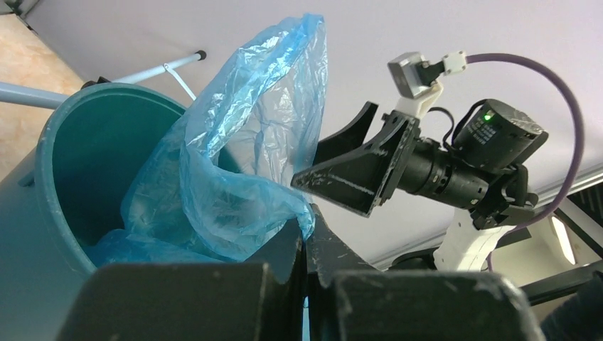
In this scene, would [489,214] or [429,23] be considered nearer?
[489,214]

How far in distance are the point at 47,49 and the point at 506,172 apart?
30.61 inches

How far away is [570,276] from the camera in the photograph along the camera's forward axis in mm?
3554

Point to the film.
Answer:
(242, 156)

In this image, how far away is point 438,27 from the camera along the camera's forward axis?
2.033 ft

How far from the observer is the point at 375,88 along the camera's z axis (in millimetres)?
689

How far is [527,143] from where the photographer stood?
0.927ft

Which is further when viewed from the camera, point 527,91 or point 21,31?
point 527,91

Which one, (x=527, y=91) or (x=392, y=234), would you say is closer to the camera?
(x=527, y=91)

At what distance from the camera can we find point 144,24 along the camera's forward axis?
62.4cm

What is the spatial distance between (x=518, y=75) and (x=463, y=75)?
0.121 m

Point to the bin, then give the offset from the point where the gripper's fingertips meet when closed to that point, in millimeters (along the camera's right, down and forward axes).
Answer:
(63,164), offset (-253, -26, 167)

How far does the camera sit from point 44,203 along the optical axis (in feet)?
0.615

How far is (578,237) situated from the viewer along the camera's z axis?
391.8 cm

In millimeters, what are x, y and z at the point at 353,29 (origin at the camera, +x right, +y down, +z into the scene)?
(95, -288, 625)

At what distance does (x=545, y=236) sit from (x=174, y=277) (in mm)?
5861

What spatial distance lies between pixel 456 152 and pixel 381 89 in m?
0.407

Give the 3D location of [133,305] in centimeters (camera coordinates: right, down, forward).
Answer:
(-1.8, 1.4, 3.1)

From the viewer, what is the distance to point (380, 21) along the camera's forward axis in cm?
61.6
